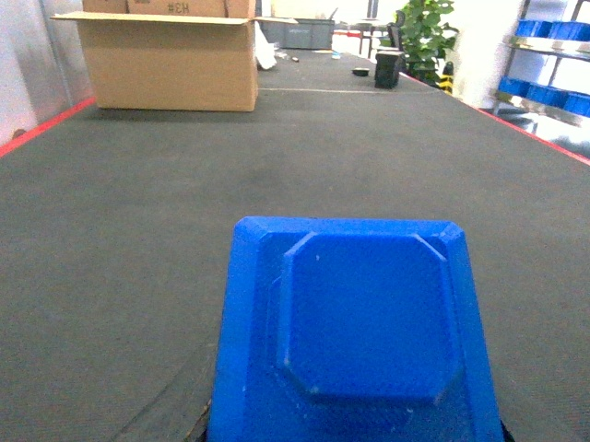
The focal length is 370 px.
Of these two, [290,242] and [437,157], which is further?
[437,157]

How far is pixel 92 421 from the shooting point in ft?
0.96

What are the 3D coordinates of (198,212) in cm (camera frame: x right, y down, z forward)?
(-16.5, -2.7, 58.7)

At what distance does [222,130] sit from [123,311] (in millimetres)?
665

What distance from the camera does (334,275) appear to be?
0.07 meters

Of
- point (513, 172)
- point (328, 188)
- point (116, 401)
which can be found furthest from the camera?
point (513, 172)

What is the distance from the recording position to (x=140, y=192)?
64.0 centimetres

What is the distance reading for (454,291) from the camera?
68 mm

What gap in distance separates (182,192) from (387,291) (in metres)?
0.62

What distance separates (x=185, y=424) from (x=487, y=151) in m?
1.00

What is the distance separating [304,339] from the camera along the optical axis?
0.06 m

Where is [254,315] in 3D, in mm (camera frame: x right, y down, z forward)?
(-8, 15, 65)

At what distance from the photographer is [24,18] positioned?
0.92 meters

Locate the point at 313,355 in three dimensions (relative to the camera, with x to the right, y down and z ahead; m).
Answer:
(0.002, 0.021, 0.062)

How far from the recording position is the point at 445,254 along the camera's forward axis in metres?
0.07

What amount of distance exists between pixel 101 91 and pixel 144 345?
0.97 metres

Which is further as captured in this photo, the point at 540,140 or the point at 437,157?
the point at 540,140

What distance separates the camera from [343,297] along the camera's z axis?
0.07 metres

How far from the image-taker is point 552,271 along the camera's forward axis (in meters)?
0.49

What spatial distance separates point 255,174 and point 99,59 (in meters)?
0.66

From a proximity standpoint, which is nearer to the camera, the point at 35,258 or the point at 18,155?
the point at 35,258

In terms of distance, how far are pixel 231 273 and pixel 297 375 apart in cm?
2.1

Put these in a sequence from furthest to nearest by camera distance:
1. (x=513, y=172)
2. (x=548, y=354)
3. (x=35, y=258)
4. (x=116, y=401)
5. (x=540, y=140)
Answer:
1. (x=540, y=140)
2. (x=513, y=172)
3. (x=35, y=258)
4. (x=548, y=354)
5. (x=116, y=401)
